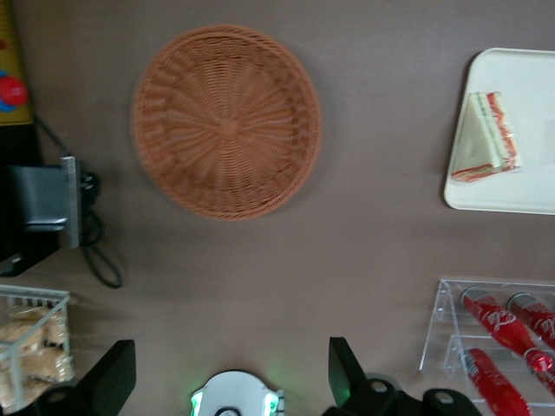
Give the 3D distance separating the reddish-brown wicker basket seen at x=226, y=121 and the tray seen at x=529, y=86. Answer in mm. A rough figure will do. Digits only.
502
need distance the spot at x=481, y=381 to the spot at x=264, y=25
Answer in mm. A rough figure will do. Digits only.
675
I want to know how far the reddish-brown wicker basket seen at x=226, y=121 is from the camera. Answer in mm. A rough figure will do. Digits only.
556
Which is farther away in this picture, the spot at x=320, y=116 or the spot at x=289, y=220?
spot at x=289, y=220
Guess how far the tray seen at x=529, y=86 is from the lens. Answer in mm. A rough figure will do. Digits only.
551
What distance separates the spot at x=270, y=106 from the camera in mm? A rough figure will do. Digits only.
548
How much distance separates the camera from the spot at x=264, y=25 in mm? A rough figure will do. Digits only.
528
